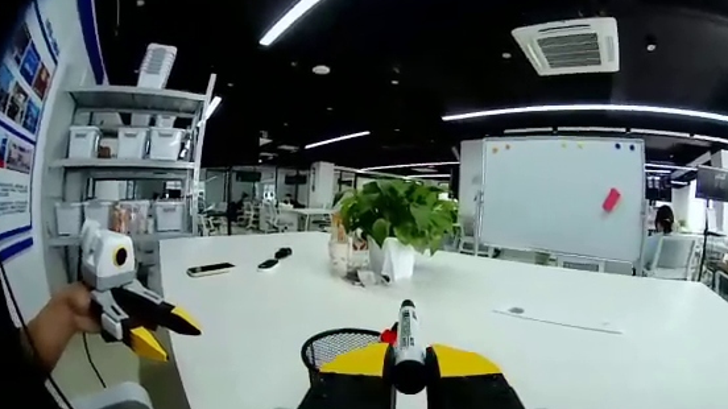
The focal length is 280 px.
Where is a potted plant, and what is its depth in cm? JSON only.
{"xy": [402, 218], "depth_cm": 75.5}
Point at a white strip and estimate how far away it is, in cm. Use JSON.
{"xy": [356, 135], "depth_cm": 549.7}
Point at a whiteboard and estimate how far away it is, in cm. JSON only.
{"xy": [546, 188], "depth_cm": 125.5}
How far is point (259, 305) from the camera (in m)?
0.533
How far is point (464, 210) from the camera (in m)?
5.276
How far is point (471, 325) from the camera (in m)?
0.502
